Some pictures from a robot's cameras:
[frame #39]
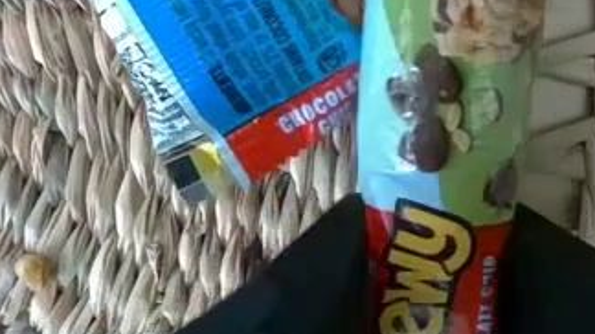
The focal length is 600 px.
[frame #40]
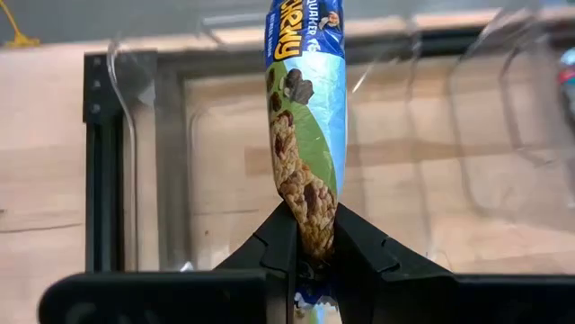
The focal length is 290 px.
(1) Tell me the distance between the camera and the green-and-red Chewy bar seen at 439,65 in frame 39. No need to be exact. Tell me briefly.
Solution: 8 cm from the camera.
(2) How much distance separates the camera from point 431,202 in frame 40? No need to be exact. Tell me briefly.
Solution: That's 25 cm.
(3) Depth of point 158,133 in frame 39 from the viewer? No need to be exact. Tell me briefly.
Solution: Roughly 10 cm.
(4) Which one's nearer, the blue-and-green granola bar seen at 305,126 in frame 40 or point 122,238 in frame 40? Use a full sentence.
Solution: That would be the blue-and-green granola bar seen at 305,126 in frame 40.
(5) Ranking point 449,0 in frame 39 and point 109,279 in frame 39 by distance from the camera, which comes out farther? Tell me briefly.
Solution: Probably point 109,279 in frame 39.
